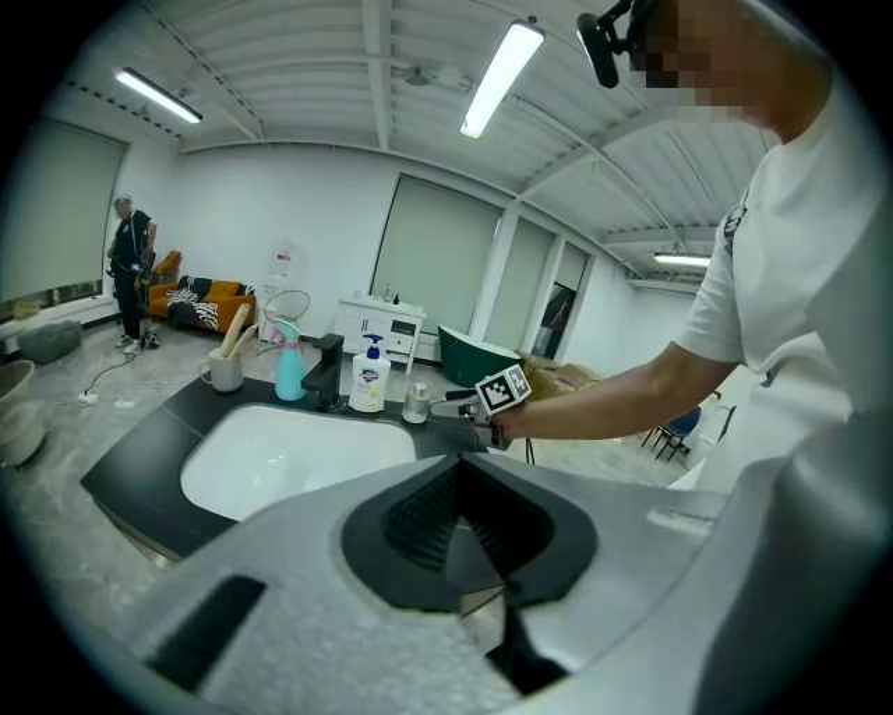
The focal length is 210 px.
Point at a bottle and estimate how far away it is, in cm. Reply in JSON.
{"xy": [415, 407], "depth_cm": 52.2}
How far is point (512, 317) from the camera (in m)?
3.45
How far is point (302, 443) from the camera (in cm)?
36.4
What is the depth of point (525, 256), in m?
3.14
